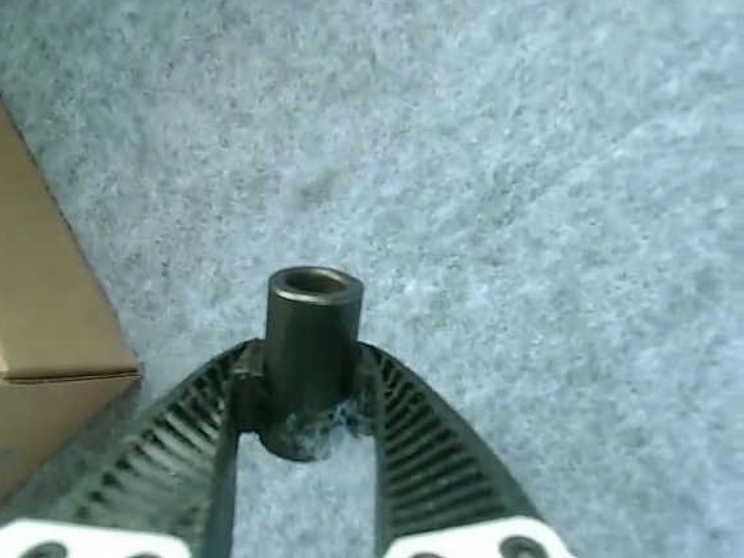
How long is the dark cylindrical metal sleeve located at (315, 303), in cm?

3.7 cm

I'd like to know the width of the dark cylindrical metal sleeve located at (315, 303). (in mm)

17 mm

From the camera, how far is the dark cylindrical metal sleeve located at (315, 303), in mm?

104 mm

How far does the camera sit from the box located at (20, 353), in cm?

14.7 cm

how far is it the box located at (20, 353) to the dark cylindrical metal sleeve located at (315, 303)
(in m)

0.088 m

